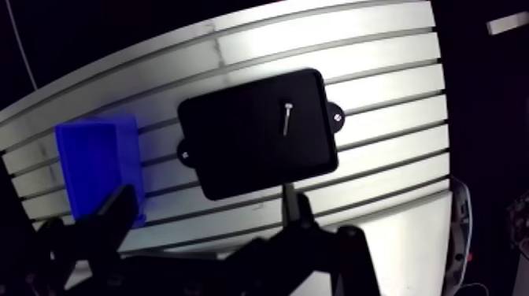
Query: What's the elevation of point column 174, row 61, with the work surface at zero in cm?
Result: Its height is 0.0 centimetres.
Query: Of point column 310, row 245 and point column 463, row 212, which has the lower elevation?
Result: It's point column 463, row 212.
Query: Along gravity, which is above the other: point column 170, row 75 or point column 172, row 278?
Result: It's point column 172, row 278.
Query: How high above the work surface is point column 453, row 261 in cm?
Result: It's 1.6 centimetres up.
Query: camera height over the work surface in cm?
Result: It's 41.4 centimetres up.
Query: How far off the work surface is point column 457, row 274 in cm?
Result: Its height is 2.1 centimetres.
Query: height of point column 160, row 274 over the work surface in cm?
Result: It's 34.0 centimetres up.
